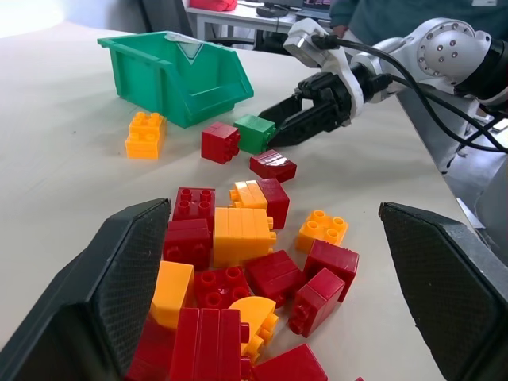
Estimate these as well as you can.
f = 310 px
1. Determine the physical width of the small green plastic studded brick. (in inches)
My estimate is 1.4 inches.
